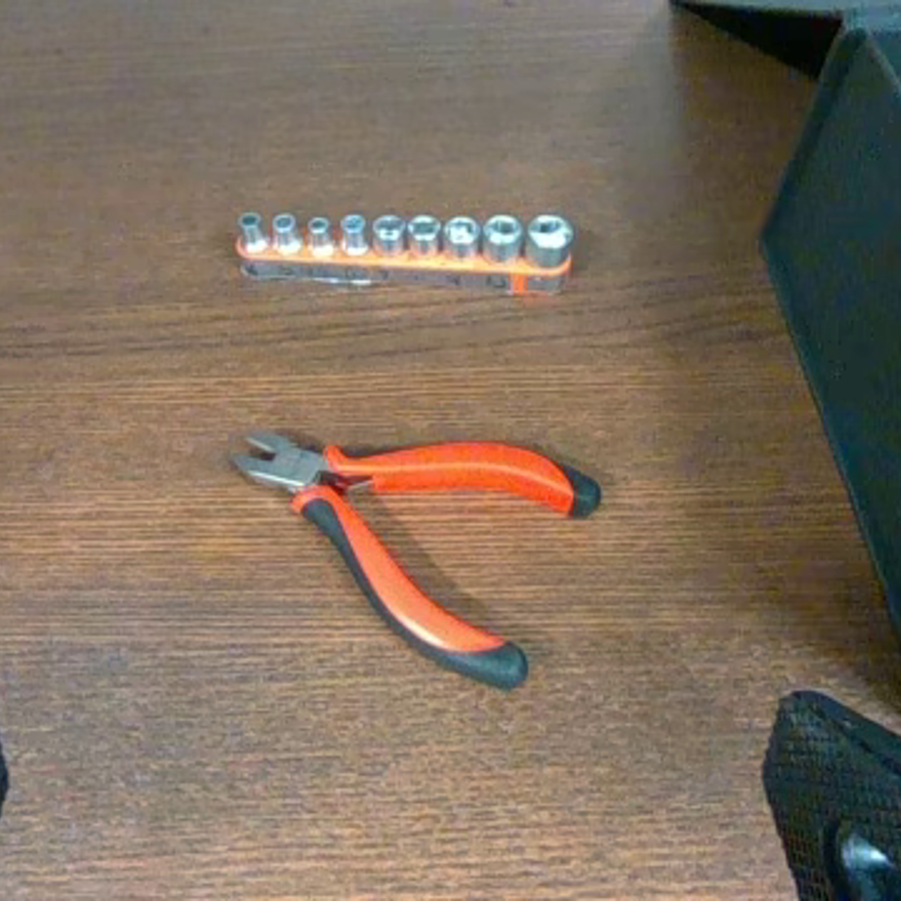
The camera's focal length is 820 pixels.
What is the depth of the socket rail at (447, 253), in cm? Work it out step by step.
True span ~ 11.8 cm
Endpoints: (238, 251), (569, 255)
Span in the image = sqrt((569 - 238)**2 + (255 - 251)**2) = 331 px
Distance = focal length * true span / span in the image = 820 * 11.8 / 331 = 29.2 cm
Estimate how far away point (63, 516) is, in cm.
25.5
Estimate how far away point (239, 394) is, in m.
0.276
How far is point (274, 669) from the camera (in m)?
0.225
